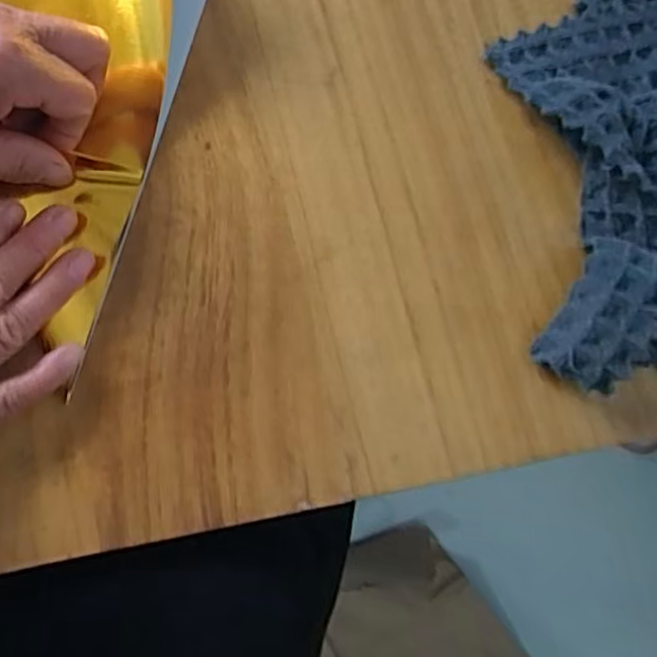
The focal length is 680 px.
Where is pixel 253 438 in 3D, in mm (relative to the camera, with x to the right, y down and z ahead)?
(-33, 44, 294)

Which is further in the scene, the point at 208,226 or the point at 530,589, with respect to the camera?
the point at 530,589

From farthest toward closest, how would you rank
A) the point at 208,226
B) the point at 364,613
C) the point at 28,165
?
1. the point at 364,613
2. the point at 208,226
3. the point at 28,165

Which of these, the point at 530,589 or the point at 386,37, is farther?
the point at 530,589

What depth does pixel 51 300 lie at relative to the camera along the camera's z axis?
26.3 centimetres

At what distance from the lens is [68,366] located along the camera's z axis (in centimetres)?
26.7

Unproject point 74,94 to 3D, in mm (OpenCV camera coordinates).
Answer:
(-101, -93, 248)

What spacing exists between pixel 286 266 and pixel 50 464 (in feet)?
0.425

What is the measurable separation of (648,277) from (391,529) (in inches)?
20.40

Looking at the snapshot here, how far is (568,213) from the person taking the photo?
331 mm

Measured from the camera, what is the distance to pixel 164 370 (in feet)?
0.949

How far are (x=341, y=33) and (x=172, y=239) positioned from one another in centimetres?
13.2

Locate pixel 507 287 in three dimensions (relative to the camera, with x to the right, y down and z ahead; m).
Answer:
(0.075, -0.021, 0.322)

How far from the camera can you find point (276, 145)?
1.004ft

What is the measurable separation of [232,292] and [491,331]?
113 mm

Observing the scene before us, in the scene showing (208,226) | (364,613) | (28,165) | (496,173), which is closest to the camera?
(28,165)

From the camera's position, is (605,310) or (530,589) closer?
(605,310)

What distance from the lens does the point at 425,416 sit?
31.0 cm

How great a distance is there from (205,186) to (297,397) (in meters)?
0.101

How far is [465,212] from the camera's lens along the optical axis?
0.323 meters

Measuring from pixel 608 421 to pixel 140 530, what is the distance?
198 millimetres

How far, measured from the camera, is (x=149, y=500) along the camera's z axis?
0.285 meters

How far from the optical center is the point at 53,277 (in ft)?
0.862
